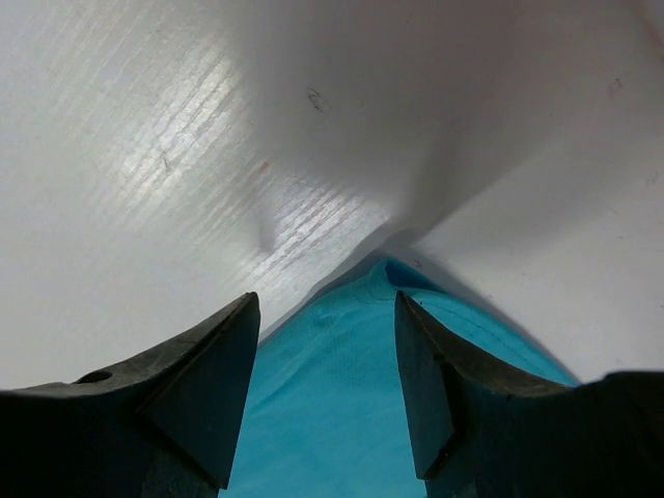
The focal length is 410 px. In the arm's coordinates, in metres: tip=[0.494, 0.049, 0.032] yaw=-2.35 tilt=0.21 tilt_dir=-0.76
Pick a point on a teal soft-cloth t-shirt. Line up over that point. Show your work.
Teal soft-cloth t-shirt: pixel (324, 435)
Where the gripper would land: (327, 275)
Offset right in the picture ≈ -0.005 m
Offset up in the picture ≈ -0.117 m
Picture right, in the arm's axes = (cos(yaw), sin(yaw)) = (cos(-2.35), sin(-2.35)) = (-0.703, -0.711)
Picture up, in the arm's axes = (-sin(yaw), cos(yaw)) = (0.711, -0.703)
Move = offset right × picture right + offset up × picture up = -0.005 × (-0.703, -0.711) + (-0.117) × (0.711, -0.703) = (-0.080, 0.086) m
Target = tip + move = (0.494, 0.049) + (-0.080, 0.086) = (0.414, 0.135) m
Distance to move = √((-0.080)² + 0.086²) = 0.117 m
Lined up before moving (within 0.02 m)? 0.117 ≥ 0.02, so no
